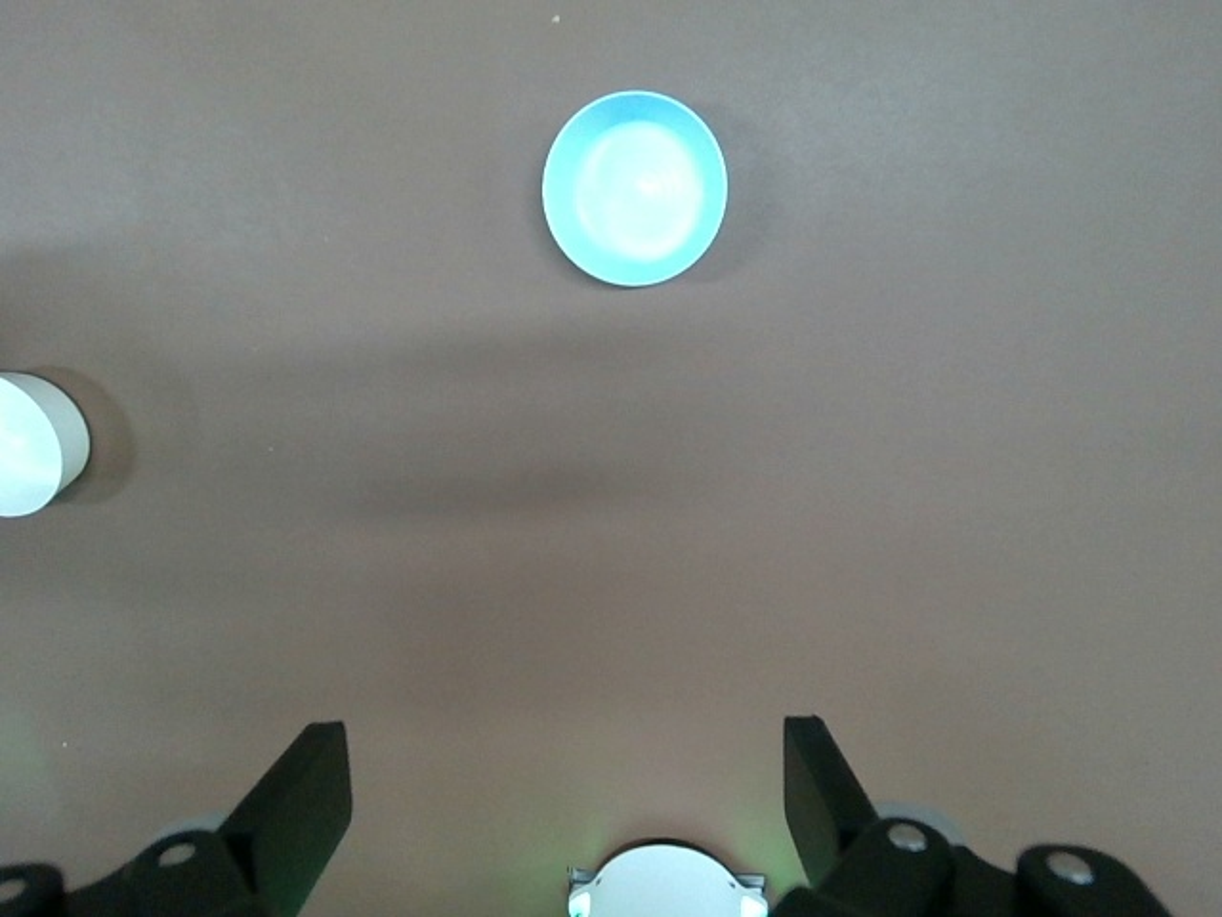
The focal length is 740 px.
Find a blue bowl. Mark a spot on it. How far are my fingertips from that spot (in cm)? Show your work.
Where the fingertips would meet: at (567, 730), depth: about 16.4 cm
Blue bowl: at (634, 172), depth: about 51.2 cm
Forward = object depth - fingertip depth = 51.2 - 16.4 = 34.8 cm
Right of the fingertips: about 2.4 cm
Down from the fingertips: about -26.0 cm
Straight-line distance = sqrt(forward^2 + right^2 + down^2) = sqrt(34.8^2 + 2.4^2 + (-26.0)^2) = 43.5 cm
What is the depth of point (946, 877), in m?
0.096
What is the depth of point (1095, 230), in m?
0.496
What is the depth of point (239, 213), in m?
0.548
